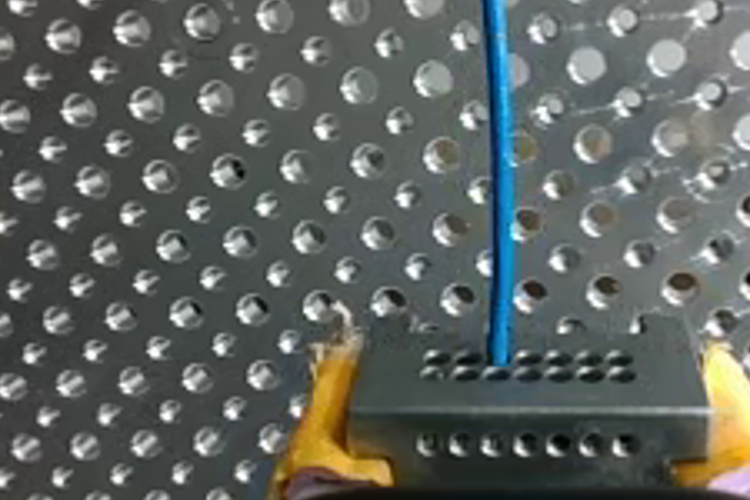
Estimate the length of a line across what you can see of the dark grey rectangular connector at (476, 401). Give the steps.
Actual size ≈ 4.0 cm
Edges: (351, 401), (705, 401)
Apparent size = 705 − 351 = 354 px
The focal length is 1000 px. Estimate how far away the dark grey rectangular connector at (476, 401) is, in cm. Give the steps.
Depth = focal length × actual size ÷ apparent size = 1000 × 4.0 ÷ 354 = 11.3 cm
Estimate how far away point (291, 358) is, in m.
0.29
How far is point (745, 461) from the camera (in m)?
0.11
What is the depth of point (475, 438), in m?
0.11
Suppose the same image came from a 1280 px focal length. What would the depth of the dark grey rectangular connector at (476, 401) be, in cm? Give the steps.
Depth = focal length × actual size ÷ apparent size = 1280 × 4.0 ÷ 354 = 14.5 cm
